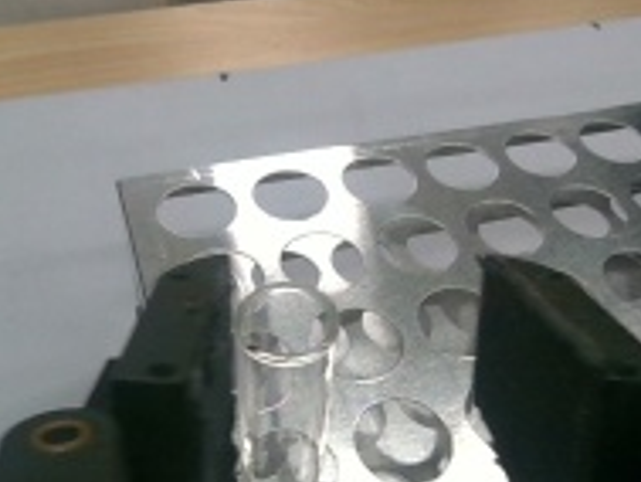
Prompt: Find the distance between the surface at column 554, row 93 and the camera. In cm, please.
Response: around 35.6 centimetres

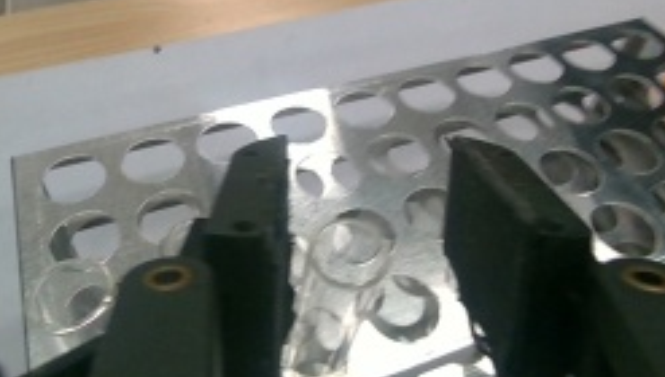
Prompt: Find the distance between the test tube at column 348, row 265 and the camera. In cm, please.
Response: around 15.3 centimetres

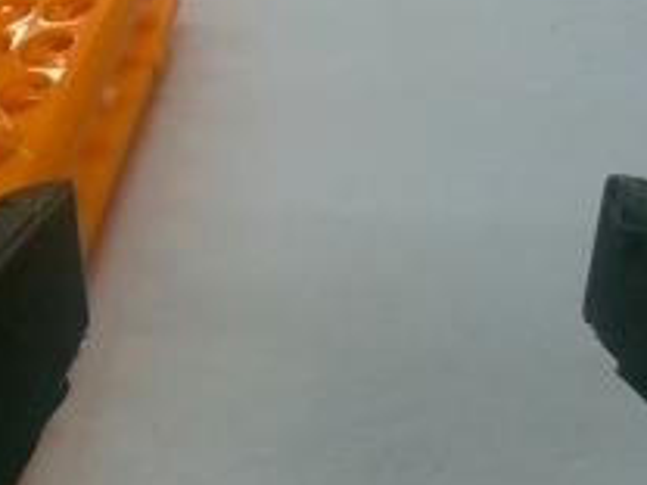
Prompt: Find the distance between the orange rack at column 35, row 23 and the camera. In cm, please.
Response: around 21.7 centimetres

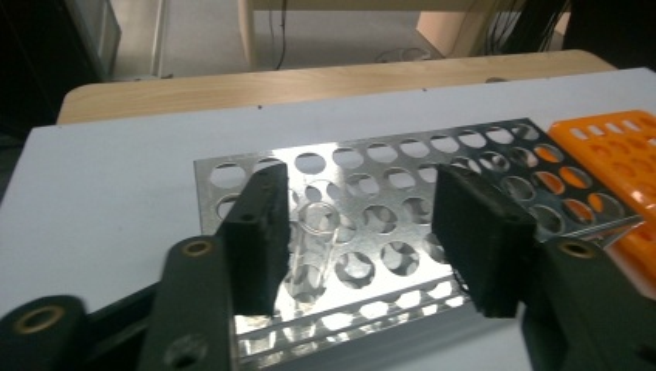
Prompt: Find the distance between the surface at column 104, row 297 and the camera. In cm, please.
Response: around 20.5 centimetres

